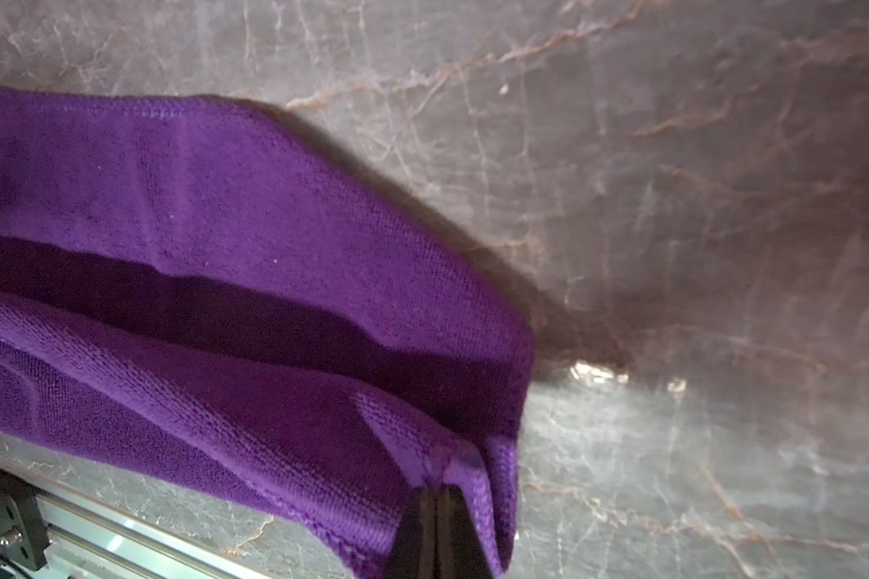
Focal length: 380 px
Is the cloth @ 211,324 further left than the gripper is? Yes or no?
yes

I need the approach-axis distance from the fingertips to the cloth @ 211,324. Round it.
~7 centimetres

